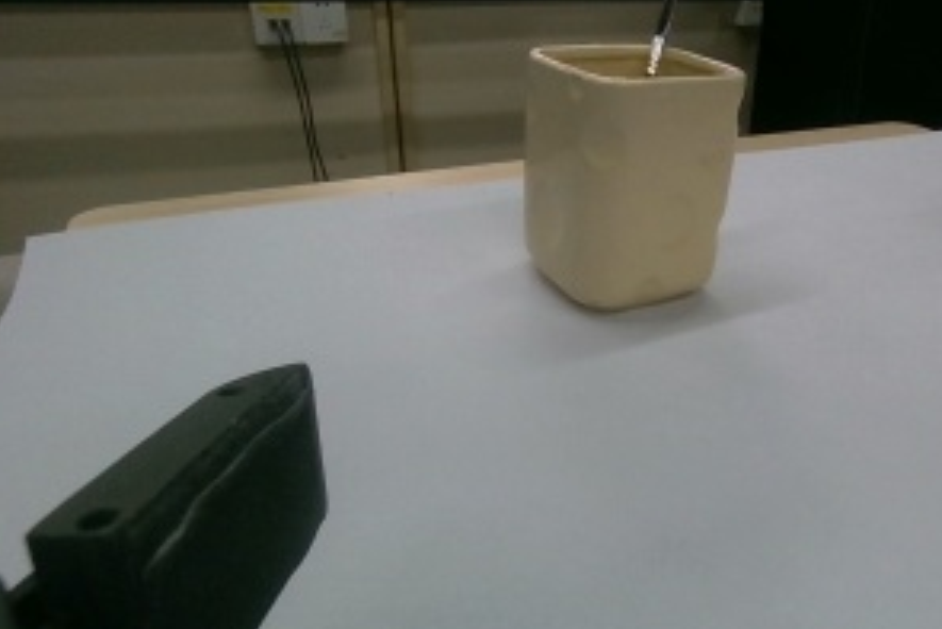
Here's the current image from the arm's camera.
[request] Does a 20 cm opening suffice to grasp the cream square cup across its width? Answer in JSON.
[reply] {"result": true}
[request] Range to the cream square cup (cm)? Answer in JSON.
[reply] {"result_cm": 28.3}
